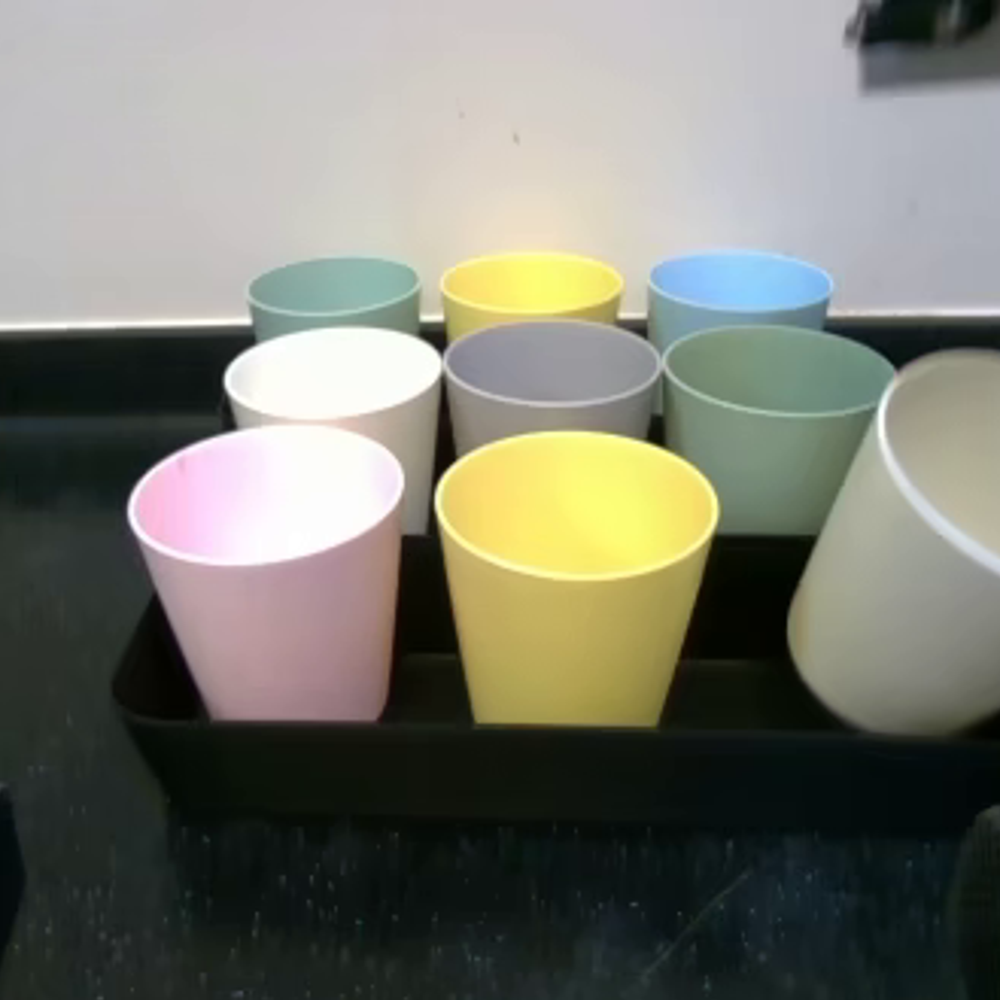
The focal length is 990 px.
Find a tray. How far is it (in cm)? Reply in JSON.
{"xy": [749, 761], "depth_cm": 25.6}
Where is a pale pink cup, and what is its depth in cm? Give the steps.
Location: (262, 515)
Edges: (265, 427), (265, 718)
Size in pixels = 718 - 427 = 291 px
Actual size: about 8.5 cm
Depth = focal length * actual size / size in pixels = 990 * 8.5 / 291 = 28.9 cm
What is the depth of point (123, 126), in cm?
45.1
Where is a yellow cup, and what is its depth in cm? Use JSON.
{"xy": [572, 512], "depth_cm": 30.1}
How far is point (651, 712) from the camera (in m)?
0.28
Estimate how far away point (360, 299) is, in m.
0.45
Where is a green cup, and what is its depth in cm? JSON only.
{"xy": [776, 454], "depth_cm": 31.5}
